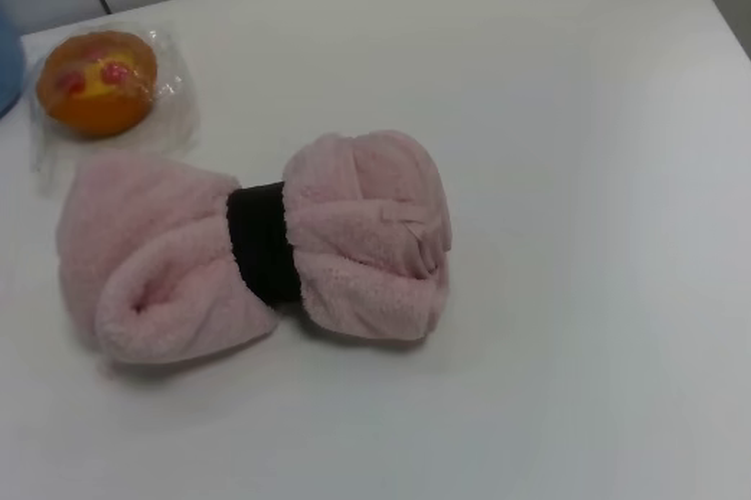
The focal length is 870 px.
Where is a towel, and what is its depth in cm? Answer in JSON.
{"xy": [361, 234], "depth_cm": 36.6}
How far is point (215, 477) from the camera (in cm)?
37.7
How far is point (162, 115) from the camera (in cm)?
53.8
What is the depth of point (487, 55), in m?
0.545
